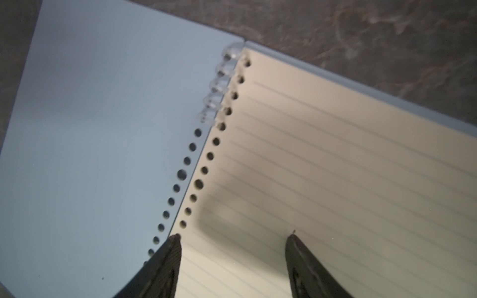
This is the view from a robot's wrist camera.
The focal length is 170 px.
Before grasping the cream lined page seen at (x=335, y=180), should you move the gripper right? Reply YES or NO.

YES

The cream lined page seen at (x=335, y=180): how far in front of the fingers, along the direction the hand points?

about 1.5 centimetres

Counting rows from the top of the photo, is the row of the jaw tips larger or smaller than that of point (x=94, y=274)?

smaller

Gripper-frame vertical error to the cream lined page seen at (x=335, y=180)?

up 3.0 centimetres

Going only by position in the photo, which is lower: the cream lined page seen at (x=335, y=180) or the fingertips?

the fingertips

